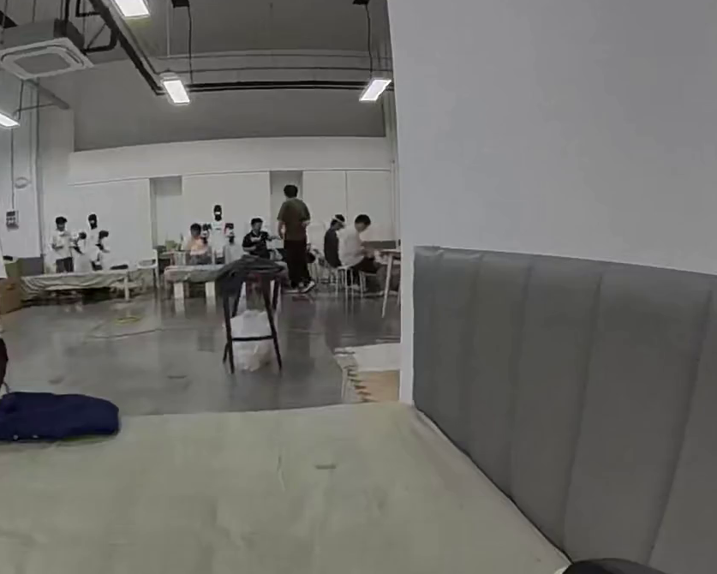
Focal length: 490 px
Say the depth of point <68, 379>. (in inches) around 118 inches
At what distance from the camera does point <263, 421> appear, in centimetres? around 106 centimetres
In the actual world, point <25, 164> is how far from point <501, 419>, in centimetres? around 925 centimetres
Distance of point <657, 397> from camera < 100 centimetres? yes
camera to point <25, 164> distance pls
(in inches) around 284 inches
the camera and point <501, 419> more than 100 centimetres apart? no
